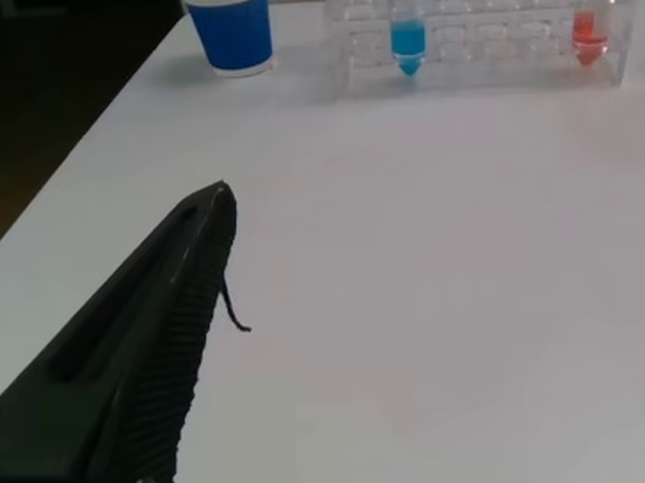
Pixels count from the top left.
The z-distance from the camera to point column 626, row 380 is 24 centimetres.
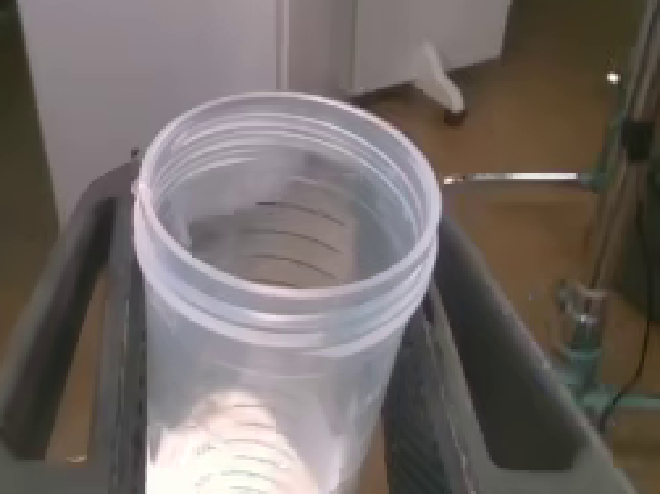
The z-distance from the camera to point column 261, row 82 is 140 centimetres.
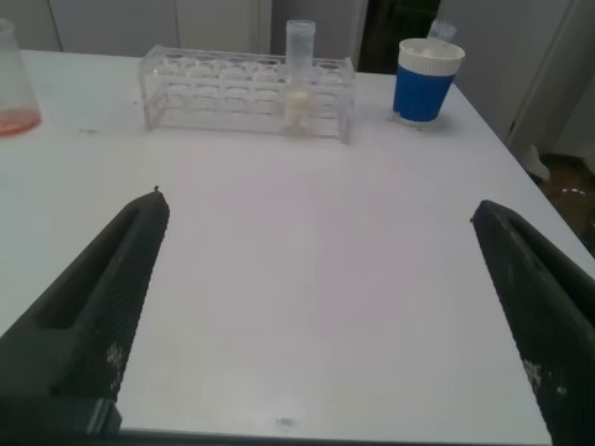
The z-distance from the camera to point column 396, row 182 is 42 centimetres.
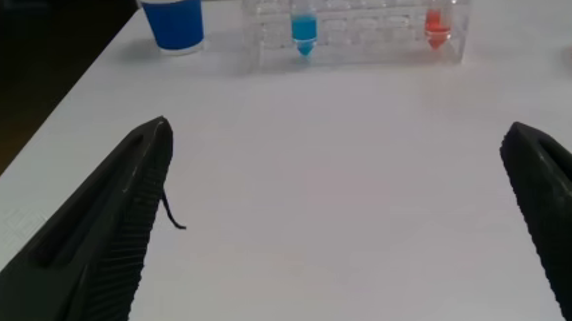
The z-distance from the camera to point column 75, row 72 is 224 centimetres.
